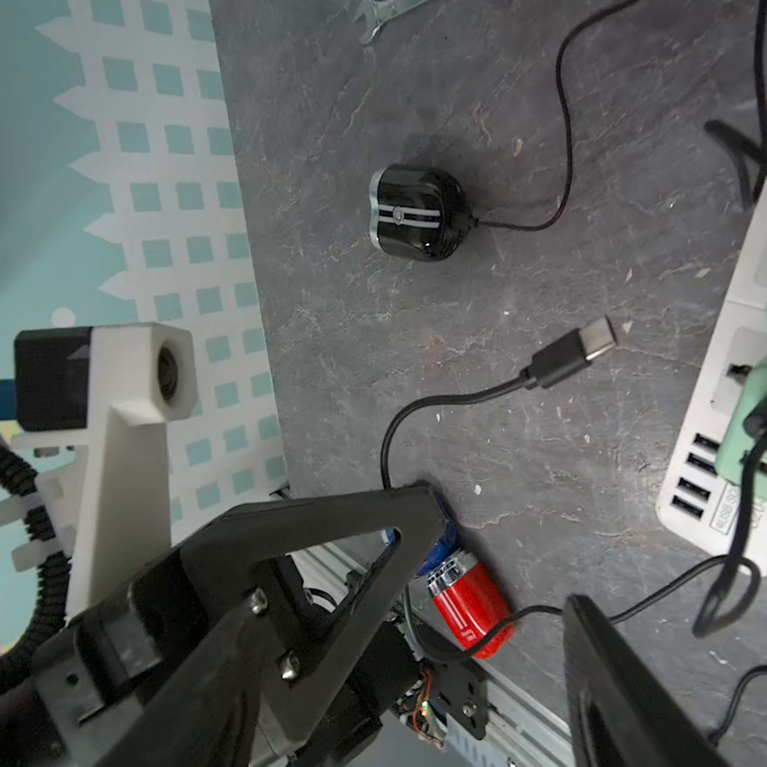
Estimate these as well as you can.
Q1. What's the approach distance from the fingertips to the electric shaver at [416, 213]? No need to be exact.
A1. about 10 in

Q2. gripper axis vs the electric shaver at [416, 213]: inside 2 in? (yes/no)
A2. yes

